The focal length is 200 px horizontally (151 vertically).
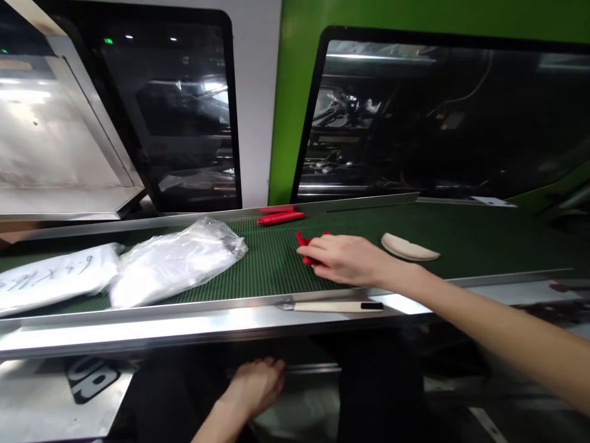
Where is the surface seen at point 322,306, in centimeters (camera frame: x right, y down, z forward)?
(3.8, 16.8, 29.9)

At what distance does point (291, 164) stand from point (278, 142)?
85mm

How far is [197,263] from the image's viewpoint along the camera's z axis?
0.369 metres

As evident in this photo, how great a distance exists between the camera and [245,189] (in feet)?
1.829

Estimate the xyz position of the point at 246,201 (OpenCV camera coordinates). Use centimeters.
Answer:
(-15.3, -8.3, 59.0)

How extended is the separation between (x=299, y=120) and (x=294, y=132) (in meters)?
0.034

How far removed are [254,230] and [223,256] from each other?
11.8 cm

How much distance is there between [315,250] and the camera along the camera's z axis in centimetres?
29.4

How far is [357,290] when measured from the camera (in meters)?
0.336

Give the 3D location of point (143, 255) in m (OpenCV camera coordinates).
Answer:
(-0.312, 0.094, 0.360)

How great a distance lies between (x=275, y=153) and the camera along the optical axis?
52.3 cm

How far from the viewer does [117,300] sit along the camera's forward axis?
29.2cm

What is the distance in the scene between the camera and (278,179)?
0.585 meters

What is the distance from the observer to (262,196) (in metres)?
0.590

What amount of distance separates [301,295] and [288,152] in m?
0.457

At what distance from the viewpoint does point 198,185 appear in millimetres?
727
